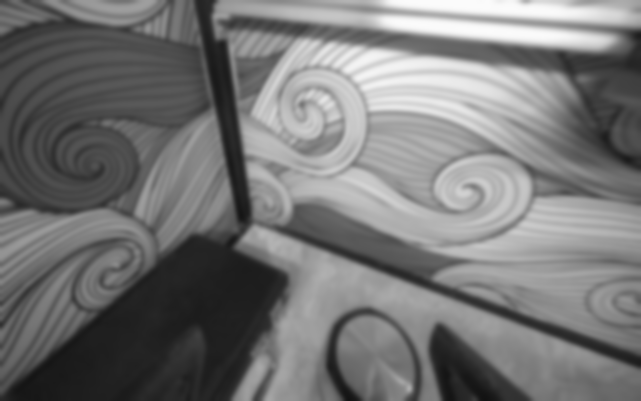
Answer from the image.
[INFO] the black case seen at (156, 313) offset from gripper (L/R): left by 222 mm
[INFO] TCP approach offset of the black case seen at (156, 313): 152 mm
